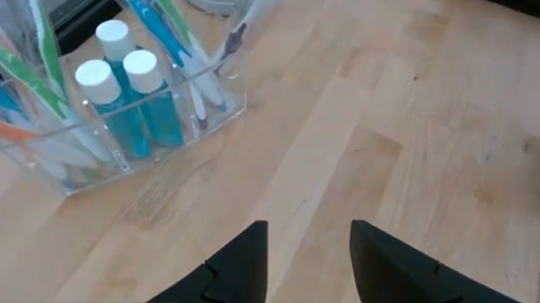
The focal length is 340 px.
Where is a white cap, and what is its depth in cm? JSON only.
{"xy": [96, 79], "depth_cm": 22.0}
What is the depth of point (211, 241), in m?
0.271
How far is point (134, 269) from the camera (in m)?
0.257
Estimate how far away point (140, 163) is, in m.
0.299
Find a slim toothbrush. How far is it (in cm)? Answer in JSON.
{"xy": [6, 59], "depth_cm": 20.4}
